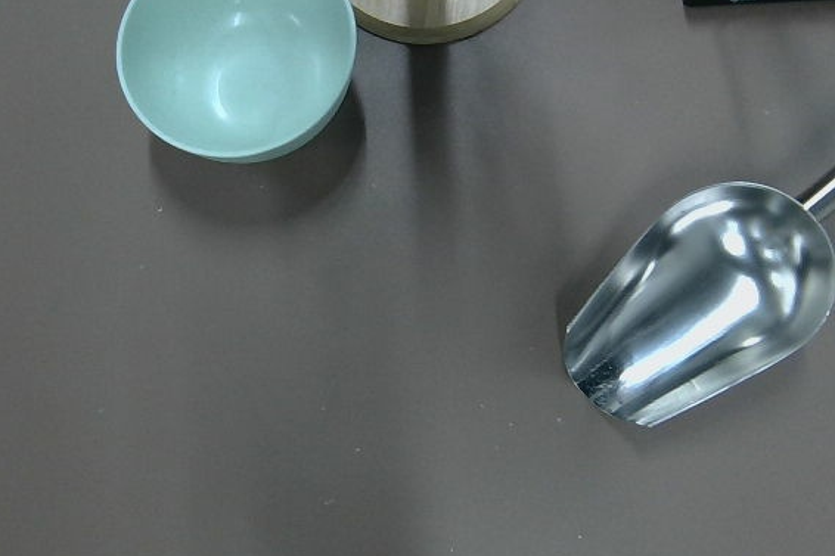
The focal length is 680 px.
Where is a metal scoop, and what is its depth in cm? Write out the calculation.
Position in the image: (728, 283)
Edge pixels: (694, 194), (782, 358)
Span in the image = √((782 − 694)² + (358 − 194)²) = 186 px
Actual span ≈ 9.7 cm
Distance from the camera = focal length × actual span / span in the image = 680 × 9.7 / 186 = 35.5 cm
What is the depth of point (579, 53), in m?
0.427
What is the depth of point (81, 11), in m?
0.448
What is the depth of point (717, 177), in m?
0.408
